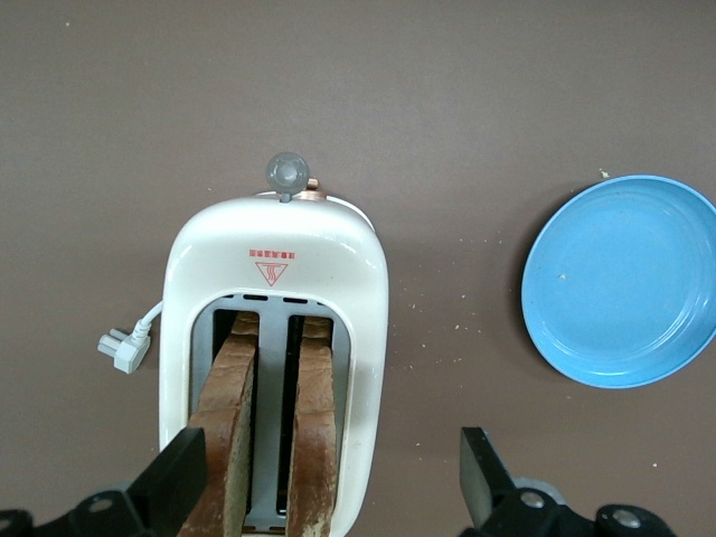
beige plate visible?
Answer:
no
The spot at (152, 351) — depth?
Answer:
Around 402 millimeters.
is the spot at (373, 285) closer than 100 millimeters to the camera
Answer:
no
